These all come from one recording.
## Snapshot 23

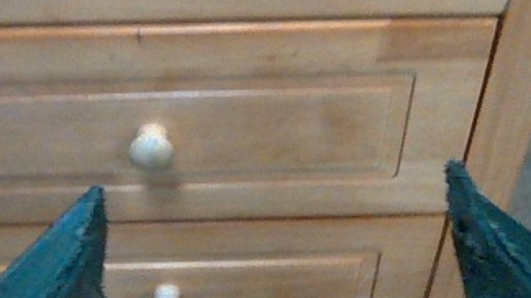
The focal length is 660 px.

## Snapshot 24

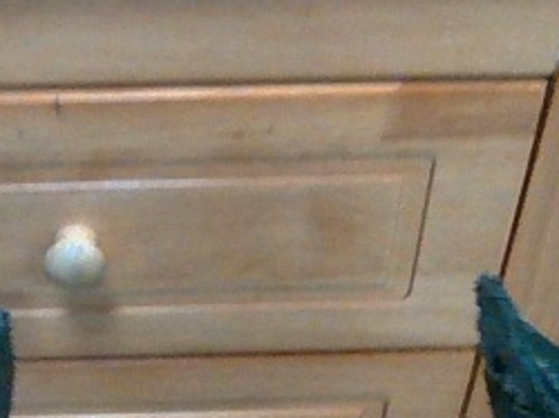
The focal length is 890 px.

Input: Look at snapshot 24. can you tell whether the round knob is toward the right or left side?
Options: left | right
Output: left
